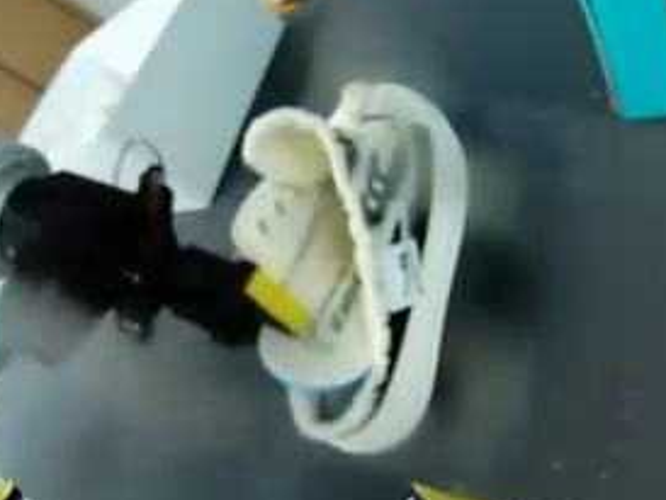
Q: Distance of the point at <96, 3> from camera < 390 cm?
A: yes
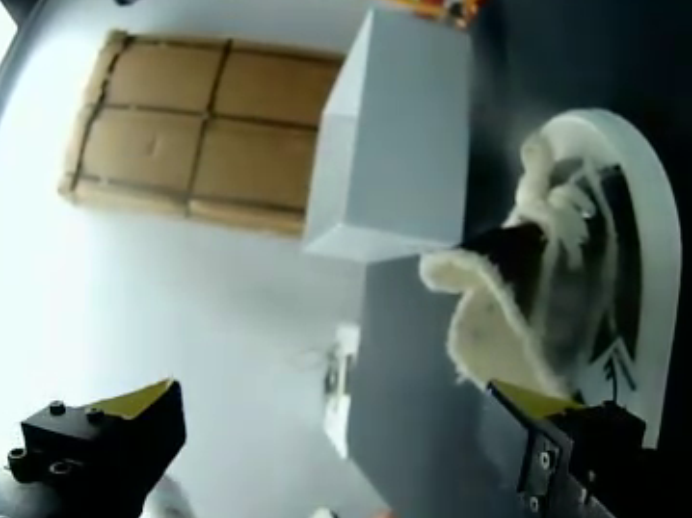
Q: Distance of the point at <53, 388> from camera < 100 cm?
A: no
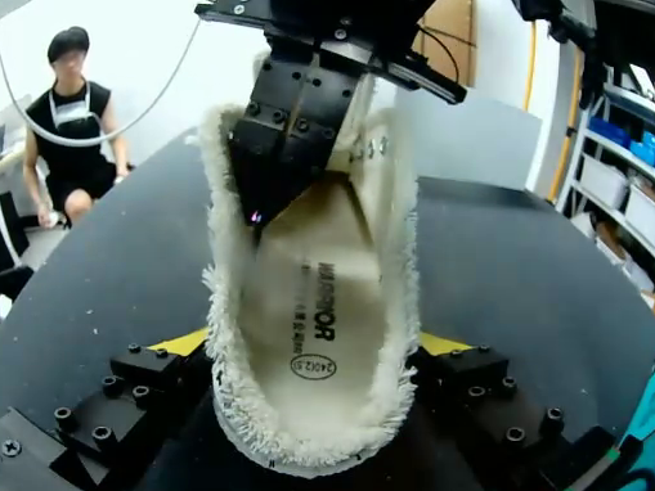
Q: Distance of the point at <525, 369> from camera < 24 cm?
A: yes
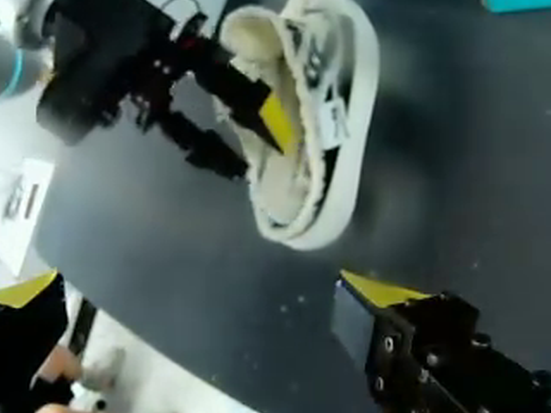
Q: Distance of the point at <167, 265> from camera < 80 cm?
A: yes
